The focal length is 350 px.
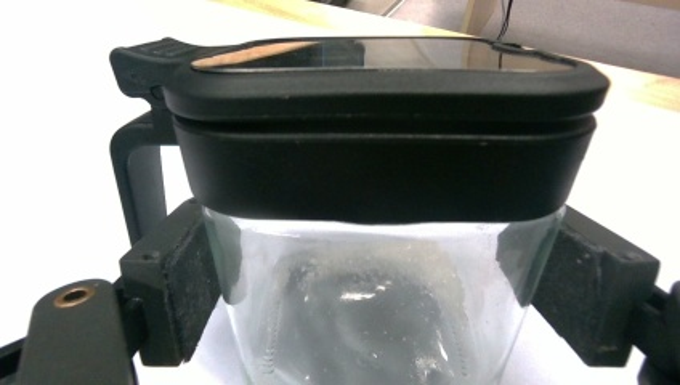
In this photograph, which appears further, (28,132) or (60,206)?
(28,132)

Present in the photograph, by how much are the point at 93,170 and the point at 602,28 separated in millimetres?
1894

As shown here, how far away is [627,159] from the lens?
0.181 metres

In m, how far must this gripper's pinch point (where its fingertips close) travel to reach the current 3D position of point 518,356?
0.078

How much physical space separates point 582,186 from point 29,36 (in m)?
0.407

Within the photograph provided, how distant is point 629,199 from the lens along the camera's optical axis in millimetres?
165

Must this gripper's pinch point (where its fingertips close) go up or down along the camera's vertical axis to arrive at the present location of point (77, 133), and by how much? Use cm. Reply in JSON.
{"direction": "up", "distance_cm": 4.2}

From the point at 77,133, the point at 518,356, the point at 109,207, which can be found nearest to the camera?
the point at 518,356

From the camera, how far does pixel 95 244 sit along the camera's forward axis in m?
0.160

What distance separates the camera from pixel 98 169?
0.621 ft

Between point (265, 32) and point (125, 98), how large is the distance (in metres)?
0.115

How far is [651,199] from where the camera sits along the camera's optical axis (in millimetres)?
164

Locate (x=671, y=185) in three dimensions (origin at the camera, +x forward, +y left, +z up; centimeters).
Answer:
(16.9, -16.2, 0.3)

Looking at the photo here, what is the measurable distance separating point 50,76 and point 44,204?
126 millimetres

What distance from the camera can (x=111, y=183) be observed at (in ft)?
0.599

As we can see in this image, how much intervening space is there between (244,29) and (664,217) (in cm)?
29.4

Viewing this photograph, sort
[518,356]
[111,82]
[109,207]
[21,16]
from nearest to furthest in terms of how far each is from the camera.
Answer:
[518,356]
[109,207]
[111,82]
[21,16]

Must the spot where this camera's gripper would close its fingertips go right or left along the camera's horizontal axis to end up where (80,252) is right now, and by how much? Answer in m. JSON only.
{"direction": "left", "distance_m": 0.127}

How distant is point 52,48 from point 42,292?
22.0 centimetres

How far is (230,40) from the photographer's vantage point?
27.1 cm

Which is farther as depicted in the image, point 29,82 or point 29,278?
point 29,82

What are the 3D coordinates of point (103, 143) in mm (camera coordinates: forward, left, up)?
(202, 138, 28)

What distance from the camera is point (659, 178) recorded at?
0.564 ft

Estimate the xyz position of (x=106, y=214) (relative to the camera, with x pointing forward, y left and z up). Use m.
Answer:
(0.171, 0.115, -0.011)

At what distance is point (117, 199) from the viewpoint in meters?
0.176

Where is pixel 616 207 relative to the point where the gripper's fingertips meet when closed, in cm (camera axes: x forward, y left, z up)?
(5.0, -12.2, -0.1)

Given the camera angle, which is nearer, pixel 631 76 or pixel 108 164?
pixel 108 164
